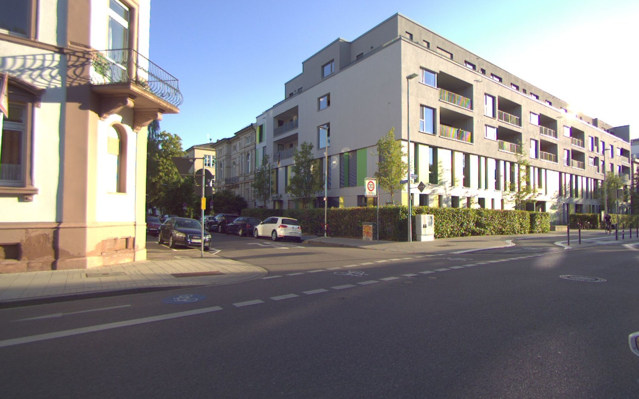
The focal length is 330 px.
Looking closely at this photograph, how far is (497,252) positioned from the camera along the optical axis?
12346mm

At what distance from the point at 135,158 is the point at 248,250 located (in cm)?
522

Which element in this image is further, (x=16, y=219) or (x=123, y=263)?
(x=123, y=263)

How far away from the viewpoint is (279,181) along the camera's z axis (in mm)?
38892

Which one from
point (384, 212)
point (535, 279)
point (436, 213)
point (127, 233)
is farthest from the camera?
point (436, 213)

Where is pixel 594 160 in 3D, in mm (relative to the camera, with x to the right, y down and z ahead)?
(41460, -5677, 50222)

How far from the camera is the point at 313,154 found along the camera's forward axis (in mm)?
33052

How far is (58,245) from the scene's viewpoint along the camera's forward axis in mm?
8412

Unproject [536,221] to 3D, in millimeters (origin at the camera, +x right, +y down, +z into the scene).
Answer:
(18316, 1799, 28107)

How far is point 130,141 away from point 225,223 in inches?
663

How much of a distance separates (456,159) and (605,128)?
169ft

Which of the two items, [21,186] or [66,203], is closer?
[21,186]

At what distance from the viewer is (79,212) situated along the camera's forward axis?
8.74 meters

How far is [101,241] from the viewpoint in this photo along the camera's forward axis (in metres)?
9.35

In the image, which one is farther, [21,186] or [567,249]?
[567,249]

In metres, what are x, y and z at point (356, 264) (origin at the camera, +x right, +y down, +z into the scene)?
(1.07, 1.79, 9.63)

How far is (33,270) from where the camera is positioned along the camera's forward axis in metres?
7.84

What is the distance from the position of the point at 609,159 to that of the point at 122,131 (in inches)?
2742

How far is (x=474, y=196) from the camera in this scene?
30350 mm

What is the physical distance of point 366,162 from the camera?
27195 mm

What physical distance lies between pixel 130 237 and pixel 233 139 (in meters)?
44.0

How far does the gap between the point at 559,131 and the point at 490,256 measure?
4133 cm

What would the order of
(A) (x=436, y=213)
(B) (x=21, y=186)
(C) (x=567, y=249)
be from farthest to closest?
(A) (x=436, y=213) → (C) (x=567, y=249) → (B) (x=21, y=186)
